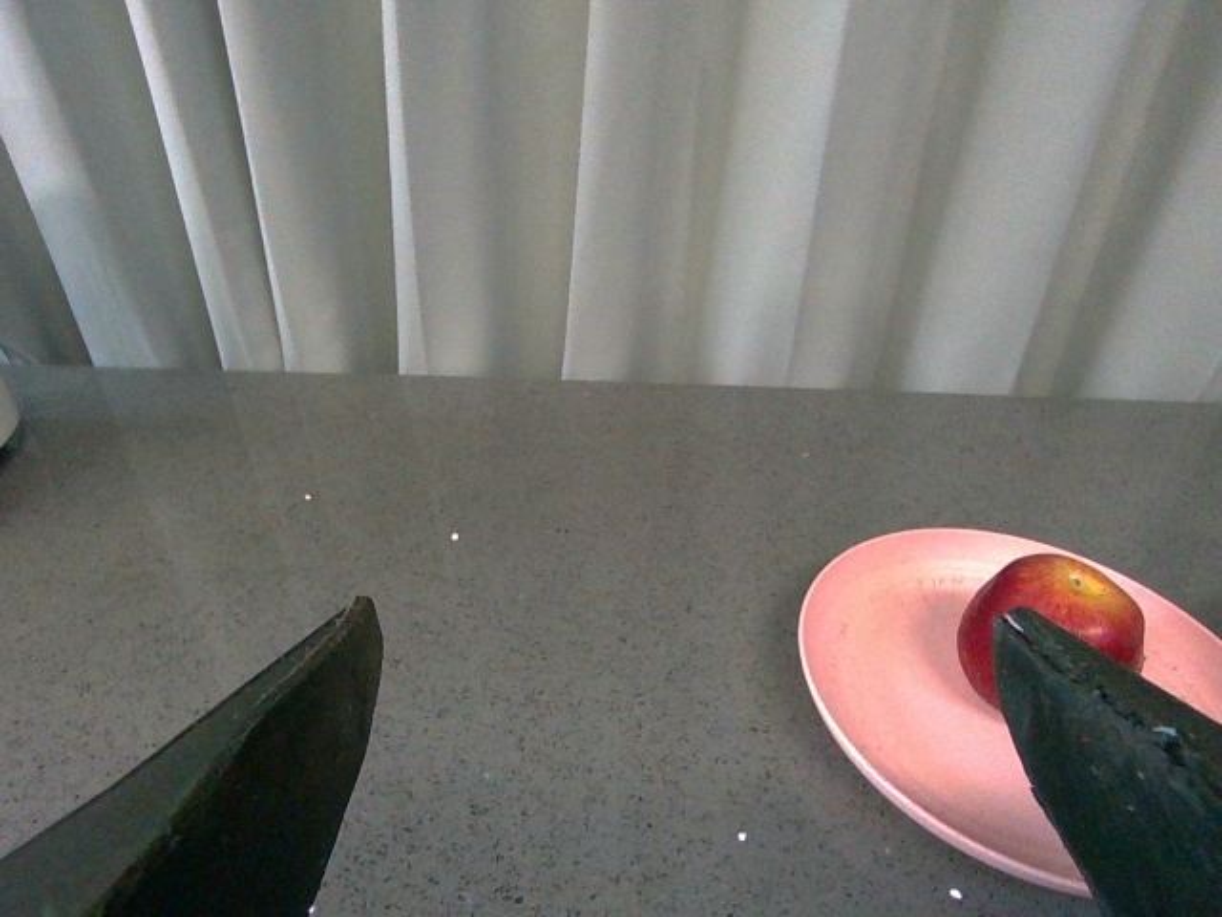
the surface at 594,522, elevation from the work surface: 0 inches
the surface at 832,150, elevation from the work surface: 8 inches
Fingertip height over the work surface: 9 inches
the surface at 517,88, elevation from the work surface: 10 inches
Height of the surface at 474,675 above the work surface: 0 inches
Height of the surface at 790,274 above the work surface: 4 inches
